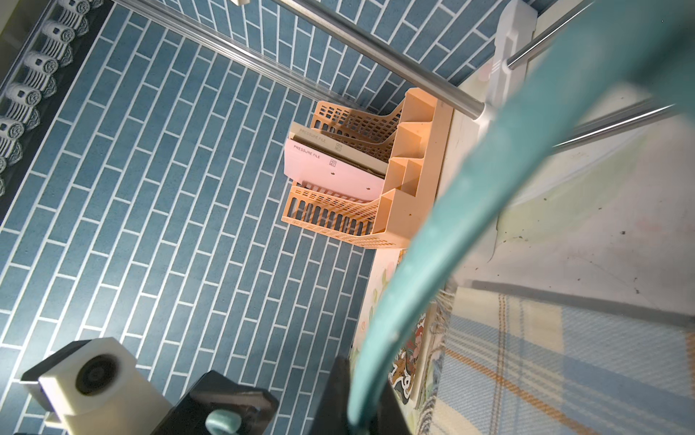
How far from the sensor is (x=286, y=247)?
712 mm

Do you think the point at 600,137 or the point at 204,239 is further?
the point at 204,239

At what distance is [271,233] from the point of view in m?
0.701

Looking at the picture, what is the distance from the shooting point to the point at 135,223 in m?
0.597

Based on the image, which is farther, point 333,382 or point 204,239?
point 204,239

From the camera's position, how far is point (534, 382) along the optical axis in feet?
0.738

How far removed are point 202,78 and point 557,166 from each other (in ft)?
2.666

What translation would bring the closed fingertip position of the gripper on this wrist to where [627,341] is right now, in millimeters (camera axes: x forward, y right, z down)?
(82, 201, 28)

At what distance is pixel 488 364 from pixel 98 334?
0.794m

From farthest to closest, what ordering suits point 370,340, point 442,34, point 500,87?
point 442,34 > point 500,87 > point 370,340

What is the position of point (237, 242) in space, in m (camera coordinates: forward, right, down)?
(0.670, -0.312, 0.044)

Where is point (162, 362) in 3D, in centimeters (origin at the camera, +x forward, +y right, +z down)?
(59.7, -46.3, 31.3)

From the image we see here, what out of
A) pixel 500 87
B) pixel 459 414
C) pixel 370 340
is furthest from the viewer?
pixel 500 87

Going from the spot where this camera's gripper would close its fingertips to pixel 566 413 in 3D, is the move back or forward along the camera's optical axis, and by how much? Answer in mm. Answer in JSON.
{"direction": "forward", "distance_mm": 102}

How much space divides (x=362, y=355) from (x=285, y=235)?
2.181ft

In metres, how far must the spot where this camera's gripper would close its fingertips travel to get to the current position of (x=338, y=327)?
0.694

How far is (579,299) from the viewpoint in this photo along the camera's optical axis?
226 millimetres

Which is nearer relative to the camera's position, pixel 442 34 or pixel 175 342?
pixel 442 34

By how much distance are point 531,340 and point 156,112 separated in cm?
86.4

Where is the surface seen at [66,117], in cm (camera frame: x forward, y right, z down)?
(56.7, -66.1, -23.5)

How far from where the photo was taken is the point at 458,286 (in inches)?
14.43

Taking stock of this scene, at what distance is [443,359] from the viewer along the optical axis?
33.8 centimetres

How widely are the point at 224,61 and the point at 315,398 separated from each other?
0.935m

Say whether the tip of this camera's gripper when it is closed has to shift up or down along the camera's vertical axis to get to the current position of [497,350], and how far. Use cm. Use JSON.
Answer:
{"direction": "down", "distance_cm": 7.7}

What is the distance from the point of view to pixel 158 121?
627mm

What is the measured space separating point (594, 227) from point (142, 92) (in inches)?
35.88

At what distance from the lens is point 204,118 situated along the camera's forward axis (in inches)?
26.06
